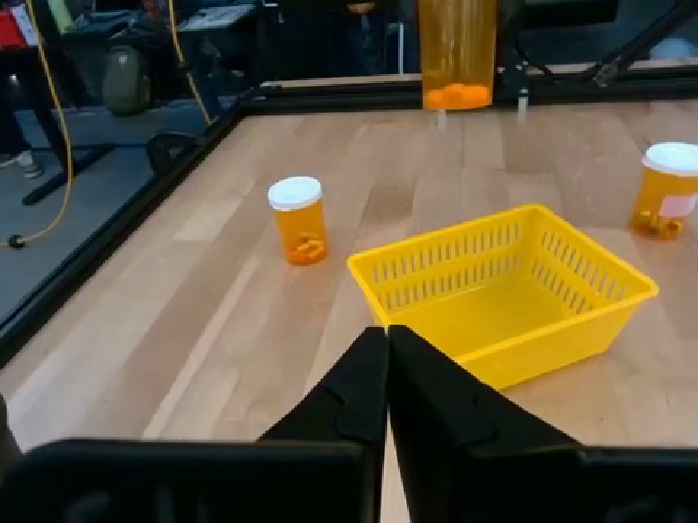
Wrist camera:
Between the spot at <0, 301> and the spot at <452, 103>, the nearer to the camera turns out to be the spot at <452, 103>.
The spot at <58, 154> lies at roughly 281.4 cm from the camera.
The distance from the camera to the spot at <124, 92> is 265.5 cm.
